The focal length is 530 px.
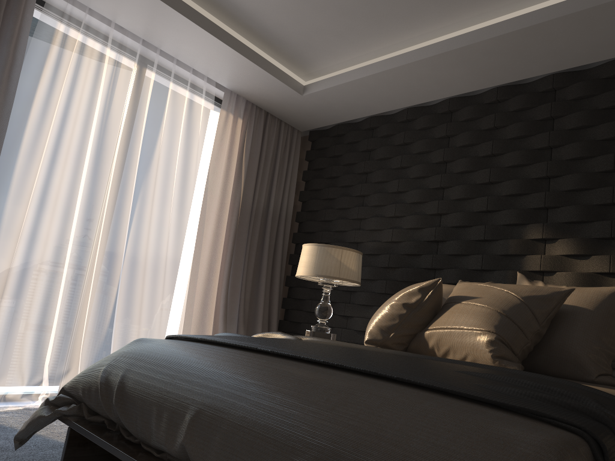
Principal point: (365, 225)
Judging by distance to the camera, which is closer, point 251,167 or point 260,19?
point 260,19

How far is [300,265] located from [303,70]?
5.41ft

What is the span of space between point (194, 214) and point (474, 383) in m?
3.27

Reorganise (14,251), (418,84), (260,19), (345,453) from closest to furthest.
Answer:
1. (345,453)
2. (14,251)
3. (260,19)
4. (418,84)

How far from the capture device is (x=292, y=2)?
3361 millimetres

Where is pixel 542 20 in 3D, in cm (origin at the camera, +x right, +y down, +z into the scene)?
(98, -114, 293)

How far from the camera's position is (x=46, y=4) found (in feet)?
10.5

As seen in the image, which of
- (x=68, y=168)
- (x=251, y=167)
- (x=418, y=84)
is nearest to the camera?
(x=68, y=168)

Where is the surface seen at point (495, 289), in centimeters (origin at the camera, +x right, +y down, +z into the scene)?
(58, 29, 237)

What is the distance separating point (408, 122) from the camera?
4265 mm

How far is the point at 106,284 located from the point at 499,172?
2.74 meters

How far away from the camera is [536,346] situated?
92.5 inches

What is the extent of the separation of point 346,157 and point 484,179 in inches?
56.1

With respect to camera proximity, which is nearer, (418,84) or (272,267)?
(418,84)

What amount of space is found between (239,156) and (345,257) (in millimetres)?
1511

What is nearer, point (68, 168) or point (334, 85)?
point (68, 168)

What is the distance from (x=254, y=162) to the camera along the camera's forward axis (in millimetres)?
4587

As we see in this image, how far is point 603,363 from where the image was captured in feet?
7.26

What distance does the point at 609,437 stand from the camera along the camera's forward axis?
111 centimetres

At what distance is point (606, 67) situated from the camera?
10.5ft

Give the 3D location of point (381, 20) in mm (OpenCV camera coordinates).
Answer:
(106, -1331, 3425)

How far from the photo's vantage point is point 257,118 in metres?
4.66

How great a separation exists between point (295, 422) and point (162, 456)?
0.58m
